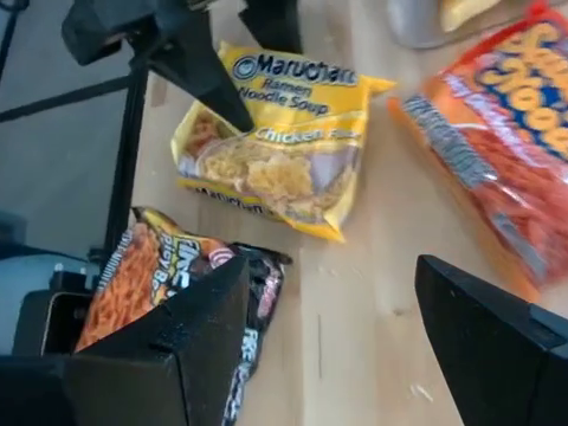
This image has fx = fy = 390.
Question: Told to pick the object farther left in the photo, which should the robot choose: the red packet at pixel 544,141 or the yellow packet at pixel 278,141?
[a] the red packet
[b] the yellow packet
Answer: b

Question: Camera's view: is leftward or rightward the way to push the yellow packet at pixel 278,141 so it ends up touching the red packet at pixel 544,141?
[a] leftward
[b] rightward
Answer: b

